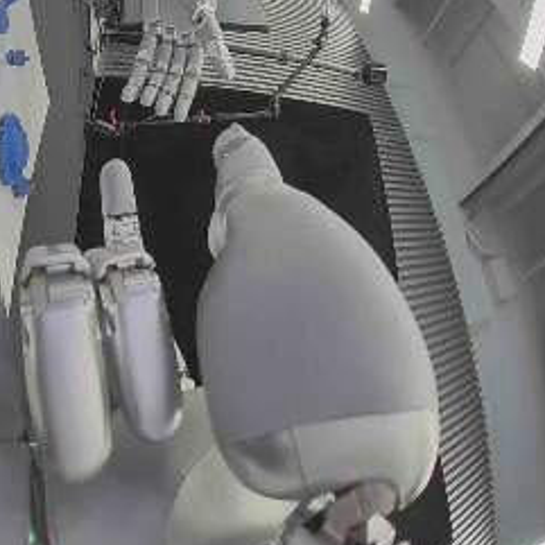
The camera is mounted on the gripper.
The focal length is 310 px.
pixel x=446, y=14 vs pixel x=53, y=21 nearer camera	pixel x=53, y=21
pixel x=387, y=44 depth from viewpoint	2.28 m
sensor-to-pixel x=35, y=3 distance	0.24 m
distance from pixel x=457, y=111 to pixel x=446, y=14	0.74 m
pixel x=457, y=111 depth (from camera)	2.19 m
